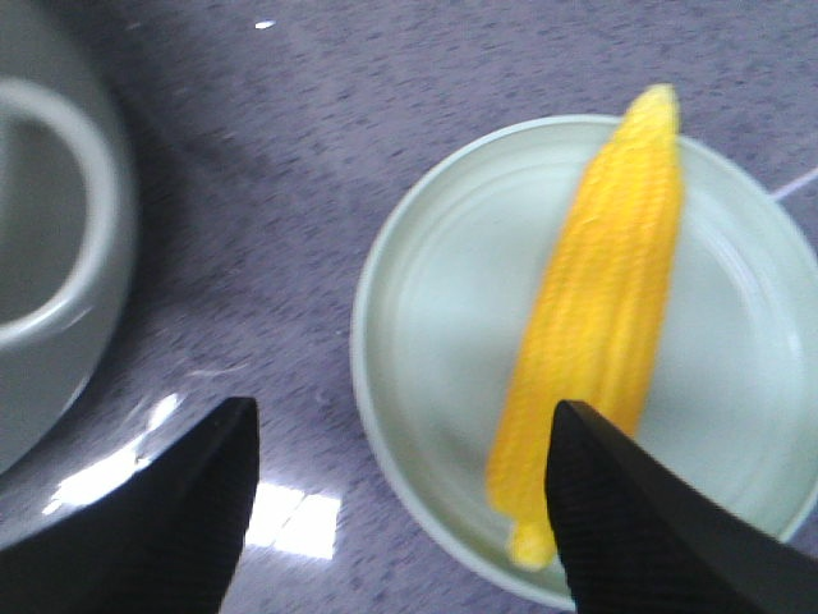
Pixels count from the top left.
<question>Project the fingertip-to-cob vector onto the approach axis: how long is it? Answer in cm. Leave out the unit.</question>
<answer>11.0</answer>
<question>is it lined up with the cob within 3 cm or not</question>
<answer>no</answer>
